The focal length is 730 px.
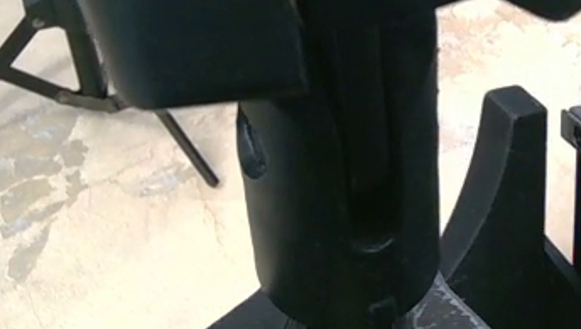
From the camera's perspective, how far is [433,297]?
0.103 metres

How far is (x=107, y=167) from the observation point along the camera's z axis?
42.5 centimetres

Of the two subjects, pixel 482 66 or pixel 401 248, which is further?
pixel 482 66

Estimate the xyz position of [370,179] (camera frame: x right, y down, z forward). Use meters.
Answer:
(0.009, 0.002, 0.078)

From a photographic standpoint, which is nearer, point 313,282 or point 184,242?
point 313,282

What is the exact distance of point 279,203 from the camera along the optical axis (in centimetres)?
8.0

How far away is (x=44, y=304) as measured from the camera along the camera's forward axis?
1.213 ft

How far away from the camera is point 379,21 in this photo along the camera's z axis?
2.42 inches

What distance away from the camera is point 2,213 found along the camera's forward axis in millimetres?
405

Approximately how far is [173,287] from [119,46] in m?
0.326

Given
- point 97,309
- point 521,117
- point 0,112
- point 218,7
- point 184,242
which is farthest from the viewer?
point 0,112

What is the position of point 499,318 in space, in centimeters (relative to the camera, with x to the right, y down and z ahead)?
(6.0, 4.4, 20.3)

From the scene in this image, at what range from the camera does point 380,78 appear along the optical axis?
7.1 cm

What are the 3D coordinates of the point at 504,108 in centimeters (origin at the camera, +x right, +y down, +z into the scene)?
(5.7, -1.5, 18.6)

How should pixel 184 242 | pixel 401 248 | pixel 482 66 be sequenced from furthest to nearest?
1. pixel 482 66
2. pixel 184 242
3. pixel 401 248

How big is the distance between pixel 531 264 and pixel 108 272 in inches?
9.45

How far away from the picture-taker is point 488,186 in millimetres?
191

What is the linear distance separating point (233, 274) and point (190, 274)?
22mm

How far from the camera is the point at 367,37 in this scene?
0.218 feet

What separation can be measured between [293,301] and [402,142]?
2.5 centimetres

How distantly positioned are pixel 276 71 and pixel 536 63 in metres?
0.465

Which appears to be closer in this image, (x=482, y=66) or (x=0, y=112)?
(x=0, y=112)

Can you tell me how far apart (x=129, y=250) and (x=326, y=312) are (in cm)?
31.3
